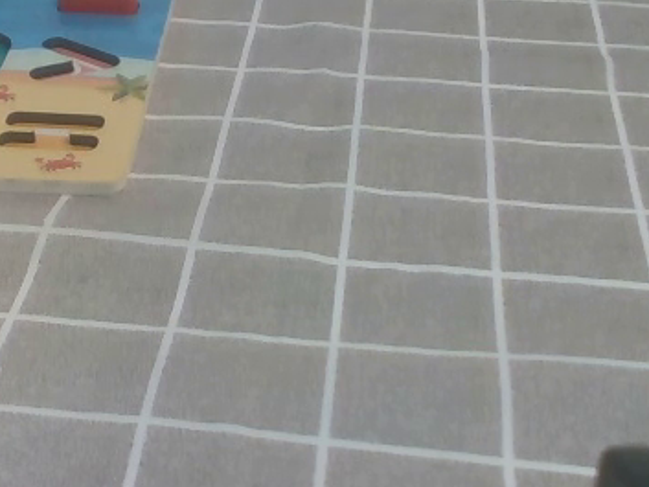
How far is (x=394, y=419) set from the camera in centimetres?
30.6

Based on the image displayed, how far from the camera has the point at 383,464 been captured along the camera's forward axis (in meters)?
0.29

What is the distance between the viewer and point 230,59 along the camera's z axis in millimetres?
469

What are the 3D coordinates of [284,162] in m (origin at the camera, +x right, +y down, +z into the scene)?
(-0.015, -0.030, 0.409)

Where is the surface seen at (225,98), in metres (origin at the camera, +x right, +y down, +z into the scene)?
(-0.039, -0.058, 0.444)

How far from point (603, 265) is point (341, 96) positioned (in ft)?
0.45

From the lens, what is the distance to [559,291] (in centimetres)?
35.2

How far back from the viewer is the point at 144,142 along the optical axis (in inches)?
16.42

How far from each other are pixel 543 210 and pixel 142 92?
163mm

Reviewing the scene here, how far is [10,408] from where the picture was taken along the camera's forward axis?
1.003 feet

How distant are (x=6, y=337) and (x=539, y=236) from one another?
0.576ft

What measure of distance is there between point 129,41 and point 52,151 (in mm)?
87

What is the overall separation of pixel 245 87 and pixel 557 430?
209 mm

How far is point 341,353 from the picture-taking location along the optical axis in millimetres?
327

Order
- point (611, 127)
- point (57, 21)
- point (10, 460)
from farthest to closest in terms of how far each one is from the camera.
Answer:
point (57, 21) → point (611, 127) → point (10, 460)

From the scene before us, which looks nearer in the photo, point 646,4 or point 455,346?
point 455,346

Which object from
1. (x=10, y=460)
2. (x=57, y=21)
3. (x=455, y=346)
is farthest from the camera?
(x=57, y=21)

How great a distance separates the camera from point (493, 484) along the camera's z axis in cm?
28.8

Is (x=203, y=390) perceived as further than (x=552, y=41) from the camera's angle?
No

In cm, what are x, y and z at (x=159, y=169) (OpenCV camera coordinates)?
(-6.0, -2.7, 40.2)

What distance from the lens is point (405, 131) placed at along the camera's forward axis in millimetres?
428

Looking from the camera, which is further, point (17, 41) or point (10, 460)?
point (17, 41)

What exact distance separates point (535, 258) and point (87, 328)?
145 millimetres
